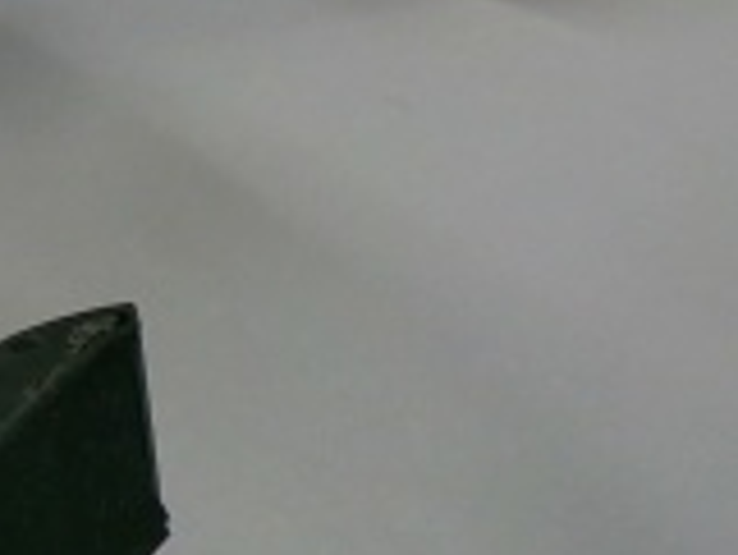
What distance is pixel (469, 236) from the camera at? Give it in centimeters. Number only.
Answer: 23.4
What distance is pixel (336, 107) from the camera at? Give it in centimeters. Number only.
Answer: 28.6
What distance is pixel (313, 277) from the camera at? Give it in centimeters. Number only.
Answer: 23.6
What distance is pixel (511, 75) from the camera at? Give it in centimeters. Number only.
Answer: 27.9
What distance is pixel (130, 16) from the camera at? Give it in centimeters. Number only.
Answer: 35.7
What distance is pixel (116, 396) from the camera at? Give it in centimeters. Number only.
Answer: 8.5
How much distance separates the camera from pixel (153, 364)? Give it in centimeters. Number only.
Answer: 22.8
